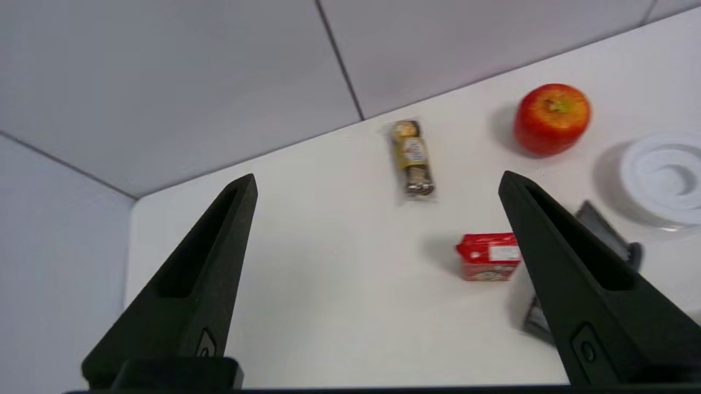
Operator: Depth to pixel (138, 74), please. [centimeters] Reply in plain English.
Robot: Pixel (138, 74) lies at roughly 39.2 cm from the camera.
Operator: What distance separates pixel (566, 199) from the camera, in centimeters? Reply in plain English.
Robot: Pixel (566, 199) appears at a camera distance of 41.9 cm.
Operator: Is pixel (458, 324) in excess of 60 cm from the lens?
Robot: No.
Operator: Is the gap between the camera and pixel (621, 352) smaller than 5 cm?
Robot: No.
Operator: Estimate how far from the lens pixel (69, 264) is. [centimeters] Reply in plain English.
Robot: The camera sees pixel (69, 264) at a depth of 45.3 cm.
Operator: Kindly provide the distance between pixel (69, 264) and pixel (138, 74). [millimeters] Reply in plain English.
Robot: The vector from pixel (69, 264) to pixel (138, 74) has a length of 265 mm.
